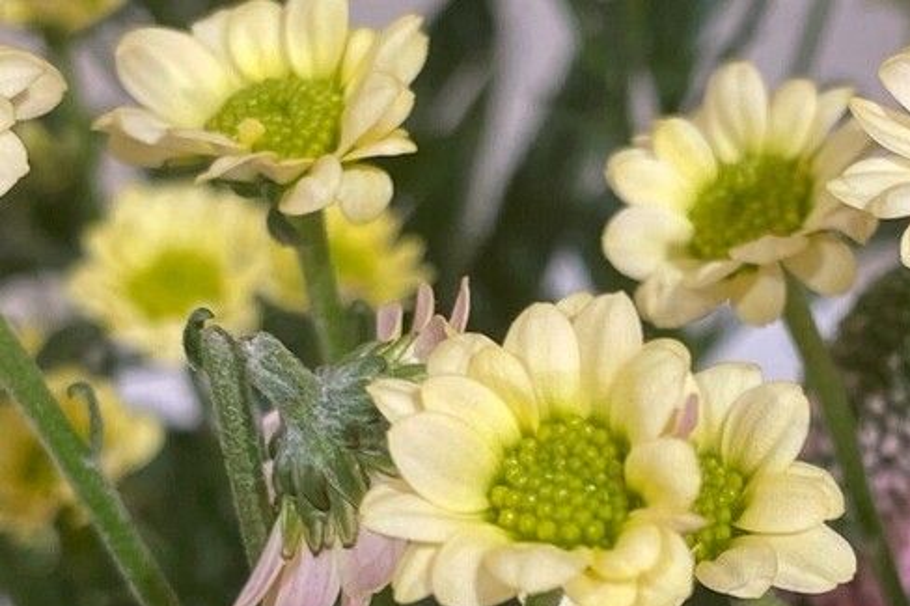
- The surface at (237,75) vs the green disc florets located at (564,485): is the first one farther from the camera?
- yes
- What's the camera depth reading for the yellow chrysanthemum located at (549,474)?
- 22.7 centimeters
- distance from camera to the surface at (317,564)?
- 24.1 centimeters
